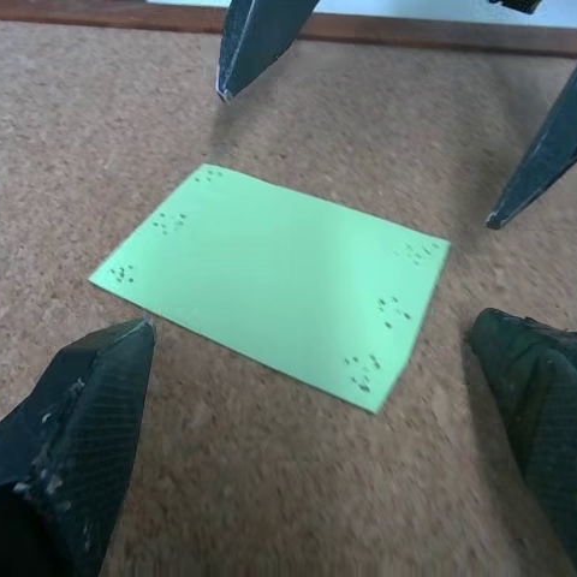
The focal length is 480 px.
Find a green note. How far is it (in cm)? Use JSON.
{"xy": [310, 285], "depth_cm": 11.4}
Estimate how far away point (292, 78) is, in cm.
16.6
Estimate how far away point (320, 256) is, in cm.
11.9
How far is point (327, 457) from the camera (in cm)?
9.1
